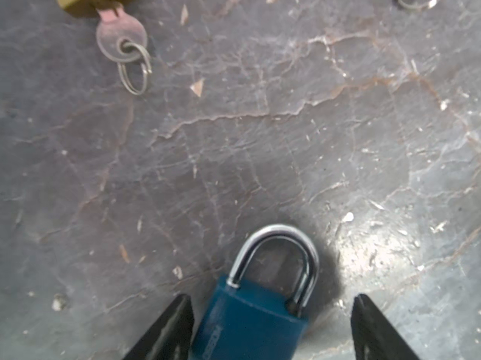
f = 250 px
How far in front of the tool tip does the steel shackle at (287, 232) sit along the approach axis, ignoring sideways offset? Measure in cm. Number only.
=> 1.6
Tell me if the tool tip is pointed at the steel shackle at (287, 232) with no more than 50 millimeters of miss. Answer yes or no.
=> yes
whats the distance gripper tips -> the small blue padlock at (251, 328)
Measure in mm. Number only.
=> 8
